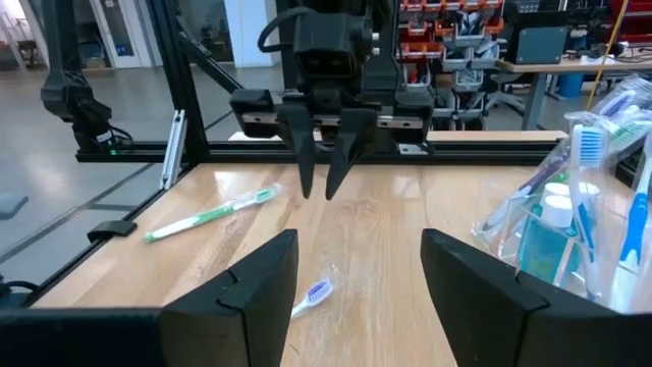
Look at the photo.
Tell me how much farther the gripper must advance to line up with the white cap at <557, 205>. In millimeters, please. 169 millimeters.
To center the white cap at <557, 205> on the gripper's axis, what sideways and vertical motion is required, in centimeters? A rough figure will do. 19 centimeters right, 6 centimeters down.
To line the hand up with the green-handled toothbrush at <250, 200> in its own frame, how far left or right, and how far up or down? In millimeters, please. 130 millimeters left, 145 millimeters down.
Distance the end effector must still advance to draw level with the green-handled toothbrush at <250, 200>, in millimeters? 370 millimeters.
